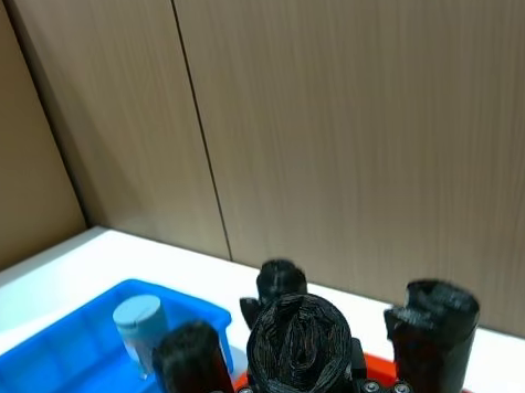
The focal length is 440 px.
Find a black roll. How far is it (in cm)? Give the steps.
Position in the image: (431, 331)
Edges: (393, 348), (467, 365)
Span in the image = √((467 - 393)² + (365 - 348)²) = 76 px
Actual span ≈ 4.6 cm
Distance = focal length × actual span / span in the image = 440 × 4.6 / 76 = 26.6 cm
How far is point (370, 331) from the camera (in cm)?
50.9
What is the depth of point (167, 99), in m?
0.617
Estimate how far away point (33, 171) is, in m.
0.809
